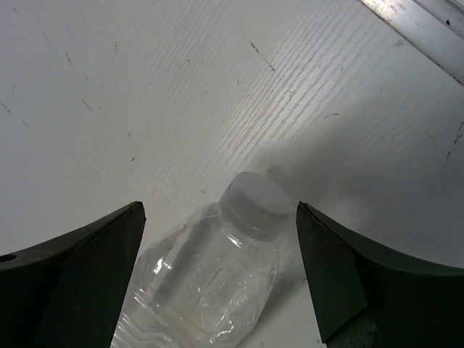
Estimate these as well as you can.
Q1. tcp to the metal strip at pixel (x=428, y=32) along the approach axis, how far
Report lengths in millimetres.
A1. The gripper's remaining advance to be level with the metal strip at pixel (x=428, y=32) is 67 mm.

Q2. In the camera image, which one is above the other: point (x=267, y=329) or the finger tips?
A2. The finger tips appear above point (x=267, y=329) in the camera image.

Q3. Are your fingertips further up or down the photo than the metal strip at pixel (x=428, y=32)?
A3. In the photo, the fingertips appear further down.

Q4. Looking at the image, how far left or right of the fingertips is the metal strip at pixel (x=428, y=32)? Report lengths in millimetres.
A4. Measured left/right from the fingertips, the metal strip at pixel (x=428, y=32) sits 106 mm to the right.

